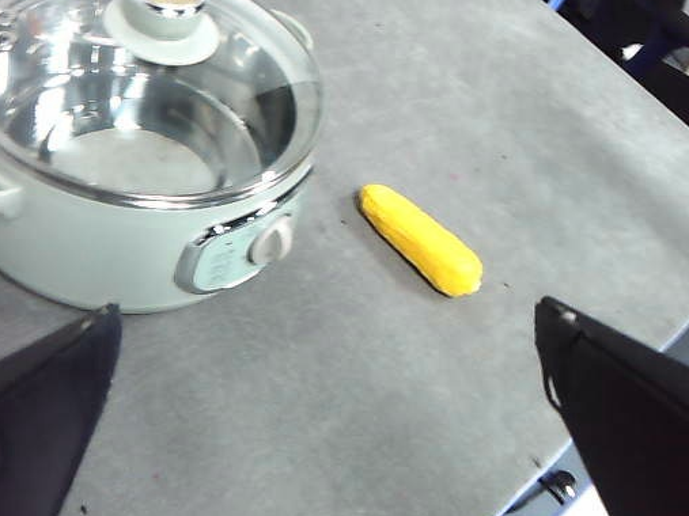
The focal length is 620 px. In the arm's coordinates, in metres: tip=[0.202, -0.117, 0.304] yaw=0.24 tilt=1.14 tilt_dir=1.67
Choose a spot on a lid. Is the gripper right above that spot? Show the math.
Lid: pixel (135, 46)
Where the gripper would land: below the picture
Offset right in the picture ≈ -0.083 m
Offset up in the picture ≈ 0.246 m
Picture right, in the arm's axes = (cos(yaw), sin(yaw)) = (cos(0.24), sin(0.24)) = (0.971, 0.238)
Picture up, in the arm's axes = (-sin(yaw), cos(yaw)) = (-0.238, 0.971)
Move = offset right × picture right + offset up × picture up = -0.083 × (0.971, 0.238) + 0.246 × (-0.238, 0.971) = (-0.139, 0.219) m
New position = tip + move = (0.202, -0.117) + (-0.139, 0.219) = (0.063, 0.102) m
Distance to move = √((-0.139)² + 0.219²) = 0.259 m
Lined up (within 0.02 m)? 0.259 ≥ 0.02, so no
